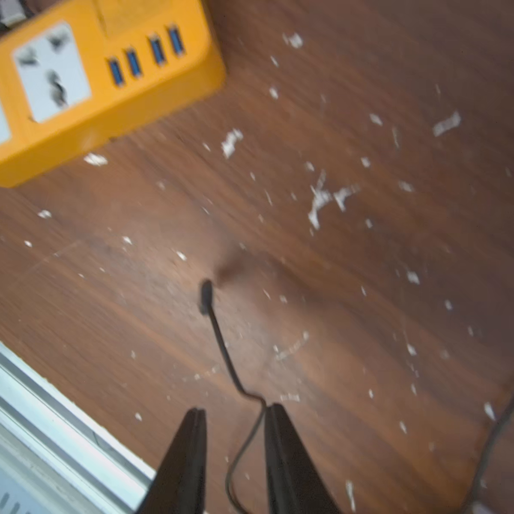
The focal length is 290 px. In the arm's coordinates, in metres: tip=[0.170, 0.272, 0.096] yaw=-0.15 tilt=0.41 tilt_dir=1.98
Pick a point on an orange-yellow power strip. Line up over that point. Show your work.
Orange-yellow power strip: at (69, 89)
Spot straight below the gripper: (250, 335)
Gap right in the picture ≈ -0.086 m
Gap up in the picture ≈ 0.121 m
Picture right, in the arm's axes = (cos(yaw), sin(yaw)) = (cos(-0.15), sin(-0.15)) = (0.989, -0.149)
Picture up, in the arm's axes = (-sin(yaw), cos(yaw)) = (0.149, 0.989)
Move = gap right × picture right + gap up × picture up = -0.086 × (0.989, -0.149) + 0.121 × (0.149, 0.989) = (-0.067, 0.132) m
Goal = tip + move = (0.170, 0.272) + (-0.067, 0.132) = (0.103, 0.404) m
Length of the move = √((-0.067)² + 0.132²) = 0.148 m
Lined up before moving (within 0.02 m)? 0.148 ≥ 0.02, so no
